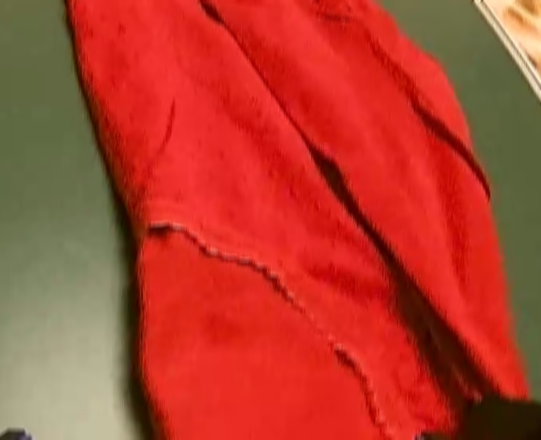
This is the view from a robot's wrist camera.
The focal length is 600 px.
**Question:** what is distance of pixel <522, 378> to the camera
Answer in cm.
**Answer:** approx. 24.9 centimetres

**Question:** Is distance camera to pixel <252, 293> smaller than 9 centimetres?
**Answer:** no

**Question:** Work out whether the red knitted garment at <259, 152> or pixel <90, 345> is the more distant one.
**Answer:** the red knitted garment at <259, 152>

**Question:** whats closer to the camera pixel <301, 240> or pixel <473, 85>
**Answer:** pixel <301, 240>

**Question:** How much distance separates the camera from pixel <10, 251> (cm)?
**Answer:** approx. 20.2 centimetres

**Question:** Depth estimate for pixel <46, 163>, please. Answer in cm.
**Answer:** approx. 22.9 centimetres

